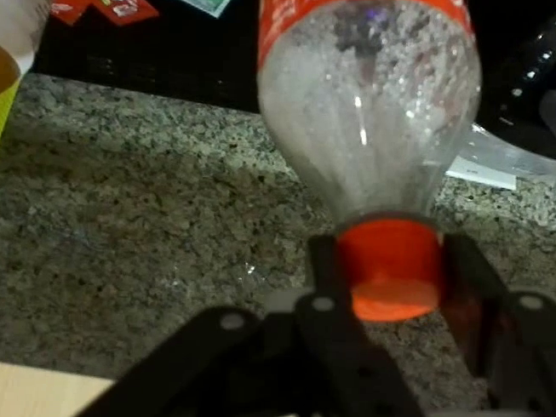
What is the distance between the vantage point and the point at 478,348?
140 millimetres

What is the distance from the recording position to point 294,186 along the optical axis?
694mm

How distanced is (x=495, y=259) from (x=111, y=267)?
430 millimetres

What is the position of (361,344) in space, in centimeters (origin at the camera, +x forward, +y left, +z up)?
(10.7, -1.4, -2.3)

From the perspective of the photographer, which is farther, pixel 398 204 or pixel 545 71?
pixel 545 71

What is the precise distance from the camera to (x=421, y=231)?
0.527 feet

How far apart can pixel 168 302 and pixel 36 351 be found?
0.13m

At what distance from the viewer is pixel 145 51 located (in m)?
0.55

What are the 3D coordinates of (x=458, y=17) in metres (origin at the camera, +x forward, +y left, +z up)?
(0.179, -0.051, 0.055)

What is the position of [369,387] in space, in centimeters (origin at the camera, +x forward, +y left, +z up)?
(9.4, -1.4, -2.7)

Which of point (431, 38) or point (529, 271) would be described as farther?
point (529, 271)

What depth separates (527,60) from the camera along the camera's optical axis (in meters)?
0.50

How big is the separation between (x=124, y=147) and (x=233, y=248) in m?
0.16

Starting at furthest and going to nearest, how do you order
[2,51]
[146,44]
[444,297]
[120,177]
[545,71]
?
1. [120,177]
2. [146,44]
3. [545,71]
4. [2,51]
5. [444,297]

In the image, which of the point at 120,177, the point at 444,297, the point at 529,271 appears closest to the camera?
the point at 444,297

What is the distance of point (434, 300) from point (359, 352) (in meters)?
0.06

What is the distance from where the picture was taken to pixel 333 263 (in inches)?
5.85

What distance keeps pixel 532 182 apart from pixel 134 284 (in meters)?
0.49

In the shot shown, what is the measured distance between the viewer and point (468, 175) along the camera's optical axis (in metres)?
0.74

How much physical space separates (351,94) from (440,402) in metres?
0.55

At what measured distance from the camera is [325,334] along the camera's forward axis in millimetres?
115

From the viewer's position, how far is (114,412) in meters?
0.09

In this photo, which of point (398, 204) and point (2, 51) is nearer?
point (398, 204)
